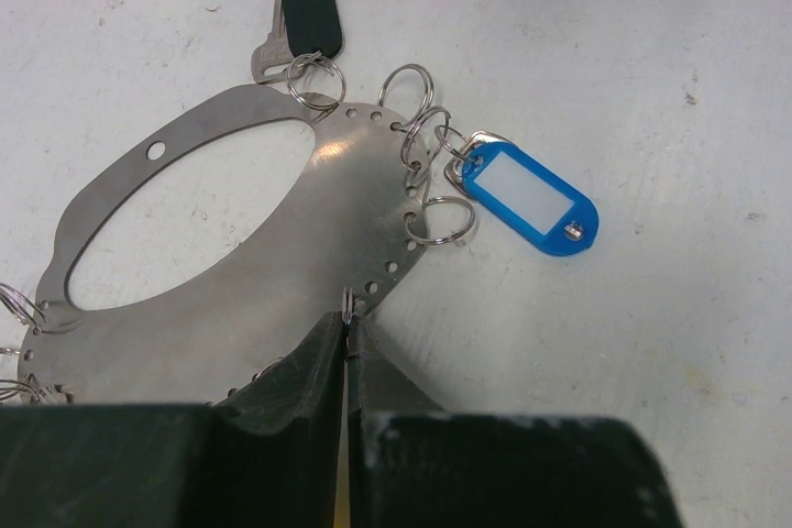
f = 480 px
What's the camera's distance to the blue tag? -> Close to 151 millimetres.
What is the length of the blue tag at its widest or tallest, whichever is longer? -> I'd guess 49 millimetres.
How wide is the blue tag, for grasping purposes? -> Something like 22 millimetres.
